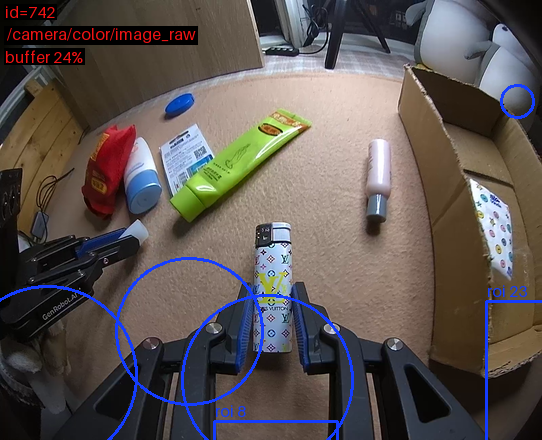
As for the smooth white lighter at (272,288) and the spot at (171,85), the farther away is the spot at (171,85).
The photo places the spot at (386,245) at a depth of 5.4 inches.
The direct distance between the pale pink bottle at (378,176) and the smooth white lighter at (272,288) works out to 4.3 inches.
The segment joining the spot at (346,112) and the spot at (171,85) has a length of 14.0 inches.
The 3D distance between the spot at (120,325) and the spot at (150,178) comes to 6.0 inches.
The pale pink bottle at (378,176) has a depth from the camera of 5.4 inches.
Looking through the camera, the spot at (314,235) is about 5.9 inches away.
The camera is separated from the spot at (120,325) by 6.1 inches.
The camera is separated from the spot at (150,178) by 7.1 inches.
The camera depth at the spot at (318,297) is 5.3 inches.
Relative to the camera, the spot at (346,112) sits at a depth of 7.6 inches.
